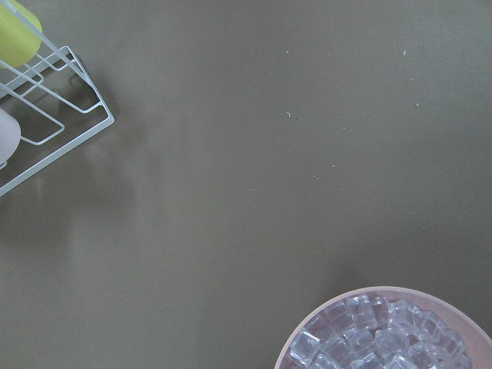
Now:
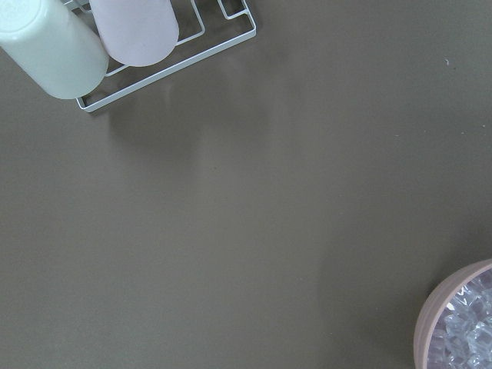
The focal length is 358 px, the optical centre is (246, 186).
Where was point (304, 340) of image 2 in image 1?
out of view
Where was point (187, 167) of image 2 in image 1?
[61, 255]
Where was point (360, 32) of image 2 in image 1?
[206, 103]
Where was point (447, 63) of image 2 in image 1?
[289, 115]
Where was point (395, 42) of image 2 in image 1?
[239, 105]
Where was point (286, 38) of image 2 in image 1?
[141, 120]
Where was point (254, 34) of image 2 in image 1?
[112, 121]
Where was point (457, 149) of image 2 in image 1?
[312, 192]
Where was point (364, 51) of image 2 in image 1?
[212, 118]
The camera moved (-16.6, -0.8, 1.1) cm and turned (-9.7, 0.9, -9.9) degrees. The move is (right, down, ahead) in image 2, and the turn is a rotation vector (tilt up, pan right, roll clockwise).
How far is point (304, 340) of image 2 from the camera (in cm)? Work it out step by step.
Match in image 1: out of view, so can't triangulate
Estimated depth ~ 40.3 cm
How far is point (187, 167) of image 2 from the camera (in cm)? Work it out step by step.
Match in image 1: (61, 255)
Lens distortion: small
Corrected for the turn = (61, 255) rotated by (9.7, -0.9, 9.9) degrees = (52, 161)
Parallax in x = 52 - 187 = -135 px
Pixels from centre = 52 - 246 = -194 px
Depth = (focal length * move right - pixels from centre * move ahead) / parallax = (358 * (-16.6) - (-194) * 1.1) / (-135) = (-5942.8 - (-213.4)) / (-135) = -5729.4 / (-135) = 42.4 cm
